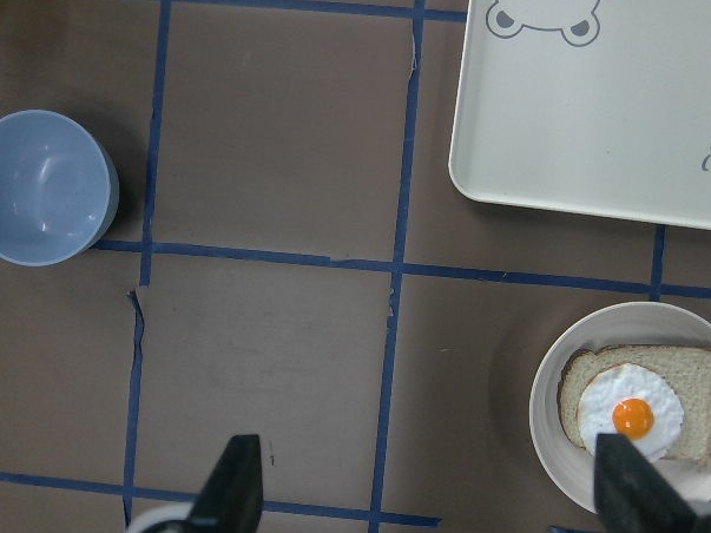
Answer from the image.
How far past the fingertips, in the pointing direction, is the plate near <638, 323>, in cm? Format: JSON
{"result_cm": 33.7}
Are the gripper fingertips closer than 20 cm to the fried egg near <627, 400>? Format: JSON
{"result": false}
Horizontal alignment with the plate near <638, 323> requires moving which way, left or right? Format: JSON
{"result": "right"}
